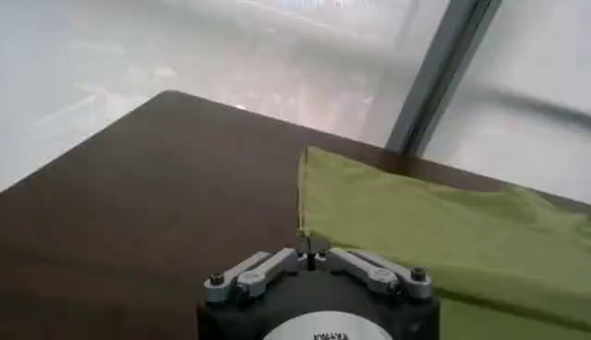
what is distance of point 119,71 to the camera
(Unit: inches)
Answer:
Maybe 27.2 inches.
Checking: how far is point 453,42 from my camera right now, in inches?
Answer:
That's 26.0 inches.
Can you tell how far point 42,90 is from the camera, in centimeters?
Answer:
It's about 71.0 centimeters away.
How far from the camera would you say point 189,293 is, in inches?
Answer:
About 8.9 inches.
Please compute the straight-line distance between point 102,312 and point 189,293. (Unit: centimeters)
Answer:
It's about 5.6 centimeters.
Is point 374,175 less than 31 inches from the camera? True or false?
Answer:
true
